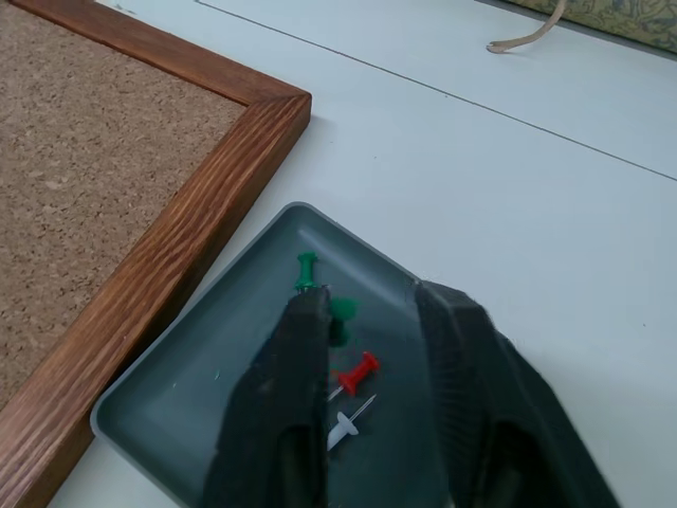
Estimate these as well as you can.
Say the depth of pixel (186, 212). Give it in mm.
134 millimetres
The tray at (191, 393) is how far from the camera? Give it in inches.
5 inches
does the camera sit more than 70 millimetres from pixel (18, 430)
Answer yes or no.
yes
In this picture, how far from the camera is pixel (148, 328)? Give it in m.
0.12 metres
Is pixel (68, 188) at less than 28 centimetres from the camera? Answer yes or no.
yes
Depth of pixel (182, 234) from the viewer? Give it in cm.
13 centimetres
